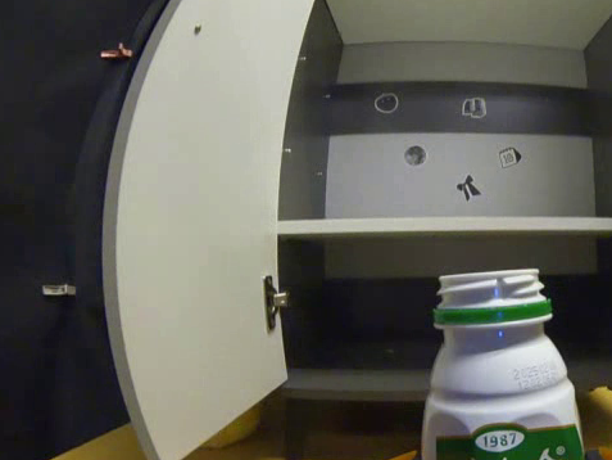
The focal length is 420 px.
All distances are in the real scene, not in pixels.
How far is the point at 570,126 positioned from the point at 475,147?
0.19 metres

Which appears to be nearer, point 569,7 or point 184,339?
point 184,339

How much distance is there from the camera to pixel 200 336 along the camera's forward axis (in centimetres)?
32.9

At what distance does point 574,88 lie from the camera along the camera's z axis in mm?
634

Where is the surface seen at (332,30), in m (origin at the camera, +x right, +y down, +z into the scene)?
(0.008, -0.420, 0.706)

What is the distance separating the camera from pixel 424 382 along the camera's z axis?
45.7cm

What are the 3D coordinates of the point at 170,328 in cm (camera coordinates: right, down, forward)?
(-10.9, 7.5, 29.2)

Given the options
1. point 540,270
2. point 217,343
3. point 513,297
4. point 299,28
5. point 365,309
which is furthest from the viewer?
point 365,309

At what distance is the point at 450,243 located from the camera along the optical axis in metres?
0.69

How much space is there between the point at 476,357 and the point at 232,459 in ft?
1.79

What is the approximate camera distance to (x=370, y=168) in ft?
2.46

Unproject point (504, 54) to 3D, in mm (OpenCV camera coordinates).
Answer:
(353, -412, 689)

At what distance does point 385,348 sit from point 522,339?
0.56m

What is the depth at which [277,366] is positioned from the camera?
45.9 centimetres

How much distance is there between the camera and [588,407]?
0.48 m

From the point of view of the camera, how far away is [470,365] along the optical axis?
103mm

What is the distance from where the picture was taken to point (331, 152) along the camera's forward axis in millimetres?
773

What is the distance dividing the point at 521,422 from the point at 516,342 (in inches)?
1.05

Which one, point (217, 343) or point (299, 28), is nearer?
point (217, 343)

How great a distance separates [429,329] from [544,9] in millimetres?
690

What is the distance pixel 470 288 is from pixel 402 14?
2.390ft

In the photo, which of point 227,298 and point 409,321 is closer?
point 227,298

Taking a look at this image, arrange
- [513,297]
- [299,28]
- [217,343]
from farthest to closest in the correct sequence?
[299,28] > [217,343] > [513,297]
